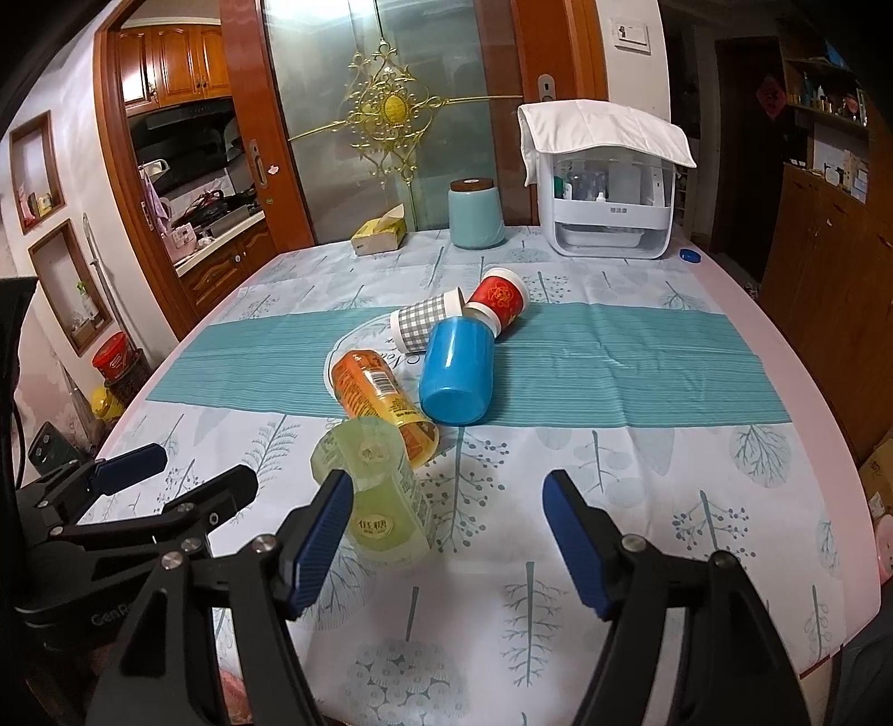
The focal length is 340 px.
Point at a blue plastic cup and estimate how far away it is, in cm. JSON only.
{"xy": [457, 374], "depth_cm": 30.3}
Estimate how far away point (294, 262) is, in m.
0.776
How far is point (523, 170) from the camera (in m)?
0.695
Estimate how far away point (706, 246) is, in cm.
223.0
